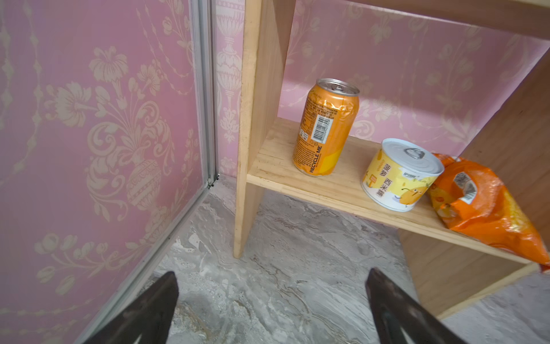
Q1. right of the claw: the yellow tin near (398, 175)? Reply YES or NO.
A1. YES

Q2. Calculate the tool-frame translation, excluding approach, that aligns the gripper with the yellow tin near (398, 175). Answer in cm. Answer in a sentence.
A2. To center the yellow tin near (398, 175) on the tool axis, the gripper moves 15.0 centimetres right and 2.3 centimetres down.

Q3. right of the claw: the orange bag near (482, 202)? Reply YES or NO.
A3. YES

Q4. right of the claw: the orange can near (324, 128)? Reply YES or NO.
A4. YES

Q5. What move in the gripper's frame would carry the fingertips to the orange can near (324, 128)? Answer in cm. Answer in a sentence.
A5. The fingertips will meet the orange can near (324, 128) after a gripper-frame move of 6.1 centimetres right, 2.5 centimetres up and 16.1 centimetres forward.

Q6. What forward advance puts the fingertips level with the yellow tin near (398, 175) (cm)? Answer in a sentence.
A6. The forward distance from the fingertips along the gripper's pointing direction to the yellow tin near (398, 175) is 14.0 centimetres.

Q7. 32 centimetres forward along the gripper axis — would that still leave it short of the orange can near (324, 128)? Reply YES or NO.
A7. NO

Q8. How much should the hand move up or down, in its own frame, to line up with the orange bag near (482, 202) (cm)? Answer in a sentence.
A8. The up/down offset of the orange bag near (482, 202) from the tool axis, in the end effector's frame, is 3.9 centimetres down.

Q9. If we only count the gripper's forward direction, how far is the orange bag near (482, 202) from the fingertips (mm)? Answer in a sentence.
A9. The axial distance from the jaws to the orange bag near (482, 202) is 112 millimetres.

